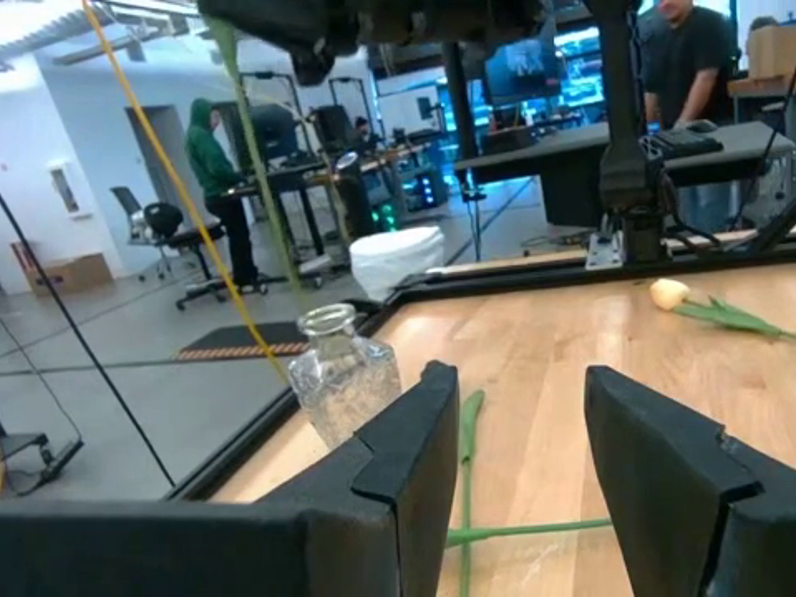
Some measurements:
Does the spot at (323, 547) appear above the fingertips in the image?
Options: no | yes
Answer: no
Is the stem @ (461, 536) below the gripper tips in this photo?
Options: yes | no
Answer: yes
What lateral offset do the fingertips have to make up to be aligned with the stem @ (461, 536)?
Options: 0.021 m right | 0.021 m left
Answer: 0.021 m left
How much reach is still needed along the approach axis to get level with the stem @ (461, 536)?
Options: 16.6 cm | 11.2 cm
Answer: 16.6 cm
